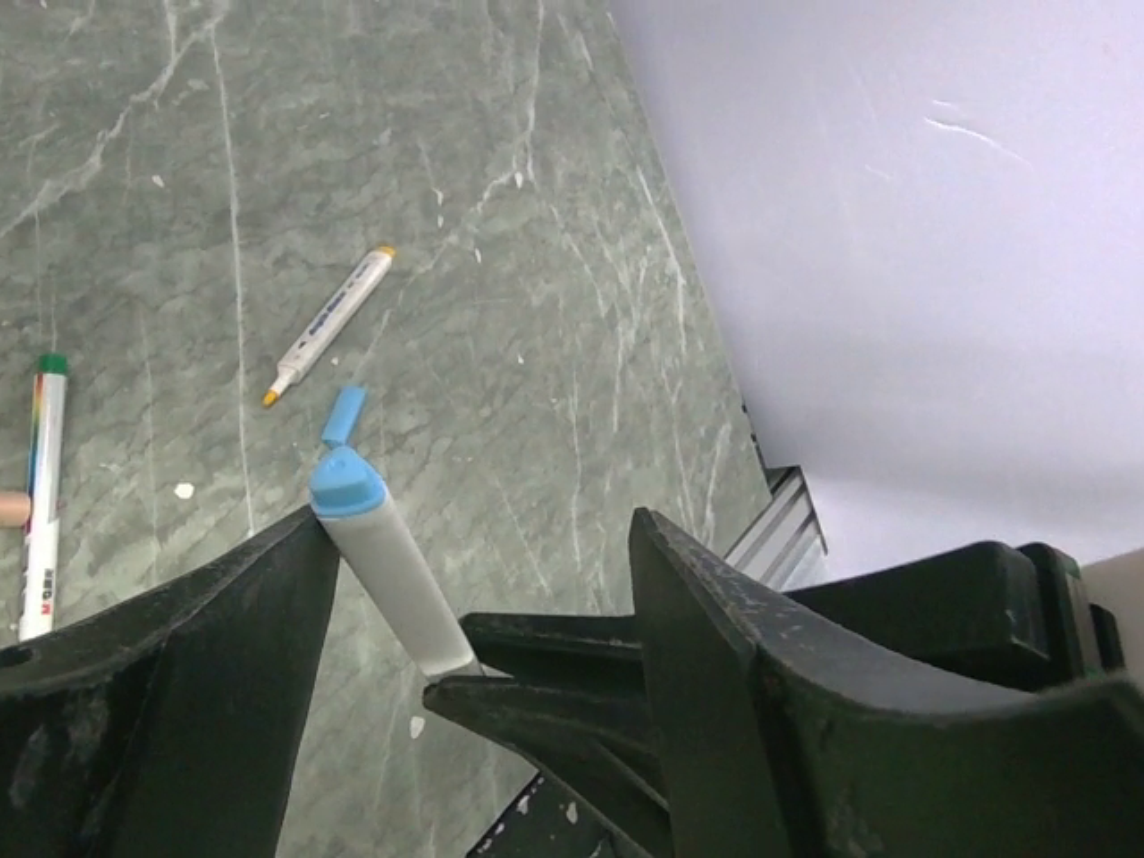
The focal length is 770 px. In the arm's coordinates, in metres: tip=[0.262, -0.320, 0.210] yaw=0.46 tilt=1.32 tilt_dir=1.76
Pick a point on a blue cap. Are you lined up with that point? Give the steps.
Blue cap: pixel (349, 492)
Spot straight below the gripper: (105, 593)
Offset right in the picture ≈ -0.030 m (as if seen from straight overhead; perspective puts the point's pixel right of the landing spot)
Offset up in the picture ≈ 0.001 m
Picture right, in the arm's axes = (cos(yaw), sin(yaw)) = (cos(0.46), sin(0.46)) = (0.896, 0.444)
Picture up, in the arm's axes = (-sin(yaw), cos(yaw)) = (-0.444, 0.896)
Move = offset right × picture right + offset up × picture up = -0.030 × (0.896, 0.444) + 0.001 × (-0.444, 0.896) = (-0.027, -0.012) m
Target = tip + move = (0.262, -0.320) + (-0.027, -0.012) = (0.235, -0.332) m
Length of the move = √((-0.027)² + (-0.012)²) = 0.030 m
Lined up (within 0.02 m)? 0.030 ≥ 0.02, so no
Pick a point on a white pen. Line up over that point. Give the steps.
White pen: pixel (338, 311)
Spot straight below the gripper: (105, 593)
Offset right in the picture ≈ 0.076 m
Offset up in the picture ≈ 0.138 m
Picture right, in the arm's axes = (cos(yaw), sin(yaw)) = (cos(0.46), sin(0.46)) = (0.896, 0.444)
Picture up, in the arm's axes = (-sin(yaw), cos(yaw)) = (-0.444, 0.896)
Move = offset right × picture right + offset up × picture up = 0.076 × (0.896, 0.444) + 0.138 × (-0.444, 0.896) = (0.007, 0.157) m
Target = tip + move = (0.262, -0.320) + (0.007, 0.157) = (0.269, -0.163) m
Length of the move = √(0.007² + 0.157²) = 0.157 m
Already lined up (within 0.02 m)? 0.157 ≥ 0.02, so no
